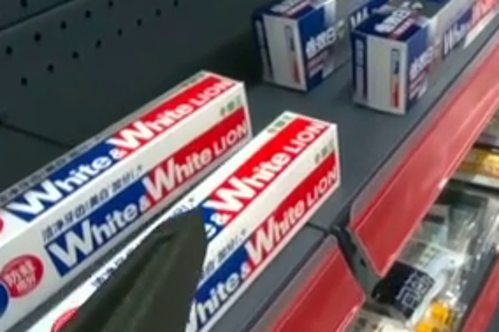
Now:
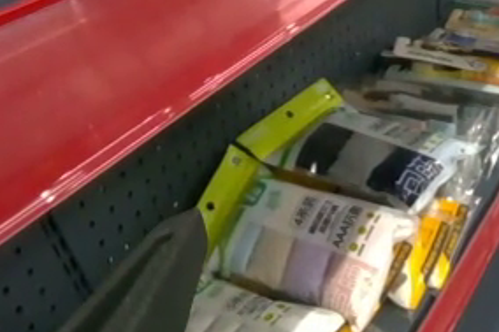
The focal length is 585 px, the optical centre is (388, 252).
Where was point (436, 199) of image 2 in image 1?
[429, 306]
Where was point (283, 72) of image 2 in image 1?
hidden
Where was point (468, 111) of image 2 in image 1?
[457, 214]
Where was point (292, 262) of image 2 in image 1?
out of view
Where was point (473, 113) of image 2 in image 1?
[462, 216]
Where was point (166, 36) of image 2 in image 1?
out of view
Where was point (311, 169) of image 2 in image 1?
hidden
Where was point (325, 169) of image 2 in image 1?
hidden
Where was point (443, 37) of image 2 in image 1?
hidden
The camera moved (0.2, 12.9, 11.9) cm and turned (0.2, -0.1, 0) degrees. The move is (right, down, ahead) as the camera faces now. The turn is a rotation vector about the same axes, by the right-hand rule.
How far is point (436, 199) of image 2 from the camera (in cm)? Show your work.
Same point in image 1: (429, 306)
Lens distortion: small
With the camera's turn undone = (429, 306) rotated by (-0.2, 0.1, 0) degrees = (430, 308)
Parallax in y = 308 - 199 = 109 px
Pixels from centre = 308 - 252 = 56 px
Depth = (focal length * move down - pixels from centre * move ahead) / parallax = (585 * 12.9 - 56 * 11.9) / 109 = (7546.5 - 666.4) / 109 = 6880.1 / 109 = 63.1 cm
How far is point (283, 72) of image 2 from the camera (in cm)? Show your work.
Same point in image 1: hidden, so can't triangulate
Estimated depth ≈ 77.8 cm
